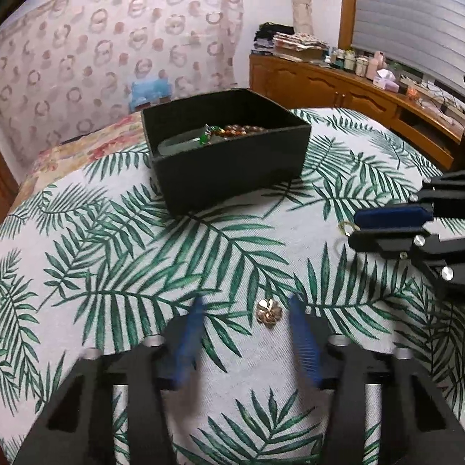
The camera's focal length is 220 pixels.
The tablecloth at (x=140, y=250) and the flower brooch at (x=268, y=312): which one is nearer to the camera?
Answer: The flower brooch is closest.
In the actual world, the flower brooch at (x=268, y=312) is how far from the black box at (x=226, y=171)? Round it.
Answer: About 10 cm.
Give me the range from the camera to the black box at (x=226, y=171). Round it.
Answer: The black box at (x=226, y=171) sits about 16 cm away.
